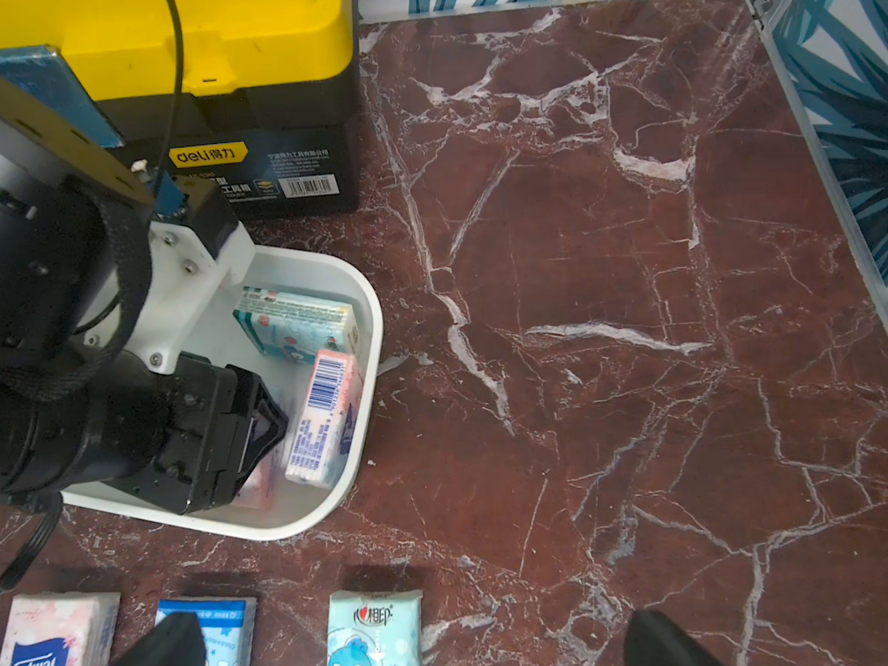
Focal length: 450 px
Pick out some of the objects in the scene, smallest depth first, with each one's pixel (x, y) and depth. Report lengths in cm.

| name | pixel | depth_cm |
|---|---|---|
| pink tissue pack | [323, 433] | 26.1 |
| white plastic bin | [335, 266] | 28.5 |
| teal tissue pack | [293, 327] | 28.6 |

